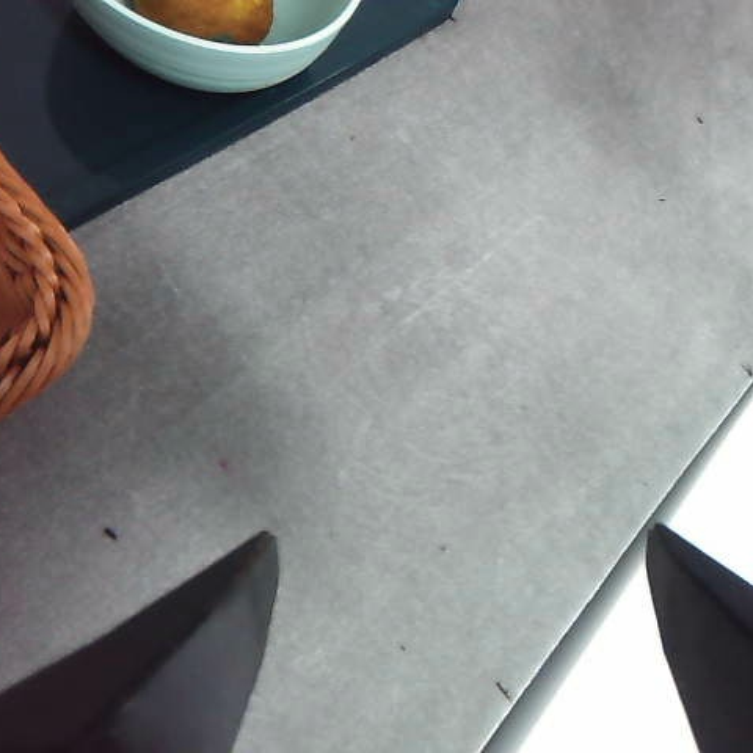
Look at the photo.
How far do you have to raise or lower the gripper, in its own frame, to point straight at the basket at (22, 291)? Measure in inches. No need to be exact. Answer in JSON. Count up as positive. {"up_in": 1}
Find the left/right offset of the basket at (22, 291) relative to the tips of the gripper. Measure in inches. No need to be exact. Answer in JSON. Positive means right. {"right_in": -5}
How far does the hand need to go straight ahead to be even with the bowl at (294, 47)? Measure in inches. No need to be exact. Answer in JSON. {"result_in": 7}
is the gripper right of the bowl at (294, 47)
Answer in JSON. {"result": true}
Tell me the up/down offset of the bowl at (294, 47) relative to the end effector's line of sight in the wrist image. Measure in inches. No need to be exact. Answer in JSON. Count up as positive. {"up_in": 4}
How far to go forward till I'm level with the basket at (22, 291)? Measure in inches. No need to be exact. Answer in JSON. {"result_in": 4}
